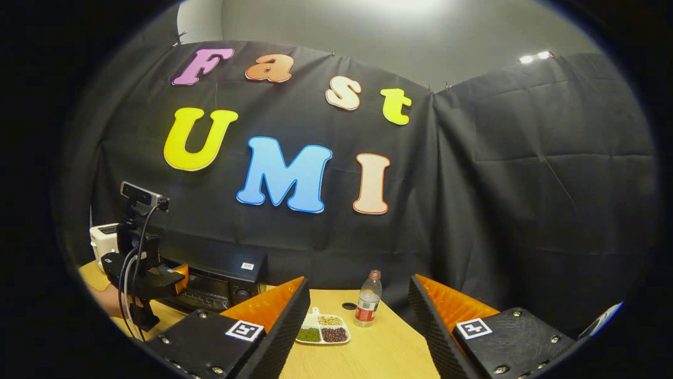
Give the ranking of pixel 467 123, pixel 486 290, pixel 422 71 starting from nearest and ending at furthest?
pixel 486 290
pixel 467 123
pixel 422 71

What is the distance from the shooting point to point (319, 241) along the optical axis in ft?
2.341

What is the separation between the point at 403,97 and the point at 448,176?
22.46 inches

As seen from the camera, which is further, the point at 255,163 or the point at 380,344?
the point at 255,163

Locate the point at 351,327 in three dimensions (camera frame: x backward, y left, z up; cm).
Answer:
(-40.7, -2.7, -40.8)

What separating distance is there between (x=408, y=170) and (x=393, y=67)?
860mm

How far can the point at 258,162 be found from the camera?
70.3cm

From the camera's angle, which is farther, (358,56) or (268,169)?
(358,56)

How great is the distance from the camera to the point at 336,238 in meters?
0.734

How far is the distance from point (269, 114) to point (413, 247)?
902mm

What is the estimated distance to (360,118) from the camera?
0.869 meters

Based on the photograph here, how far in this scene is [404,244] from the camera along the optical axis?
810 mm

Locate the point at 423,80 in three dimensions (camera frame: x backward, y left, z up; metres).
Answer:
(-1.136, -0.589, 0.890)

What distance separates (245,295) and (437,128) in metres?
1.192

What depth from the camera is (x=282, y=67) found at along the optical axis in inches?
31.96

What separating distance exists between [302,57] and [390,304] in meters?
1.432

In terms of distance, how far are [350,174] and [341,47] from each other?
3.431 ft

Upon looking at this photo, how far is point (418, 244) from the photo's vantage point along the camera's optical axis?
32.39 inches

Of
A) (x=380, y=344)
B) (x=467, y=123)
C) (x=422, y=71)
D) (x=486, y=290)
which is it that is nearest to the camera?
(x=380, y=344)

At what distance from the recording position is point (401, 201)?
84.6 centimetres

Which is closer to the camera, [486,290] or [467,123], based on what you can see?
[486,290]

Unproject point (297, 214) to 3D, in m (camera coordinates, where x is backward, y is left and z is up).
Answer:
(-0.713, 0.143, -0.100)

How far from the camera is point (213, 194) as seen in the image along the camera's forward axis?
64.3 cm
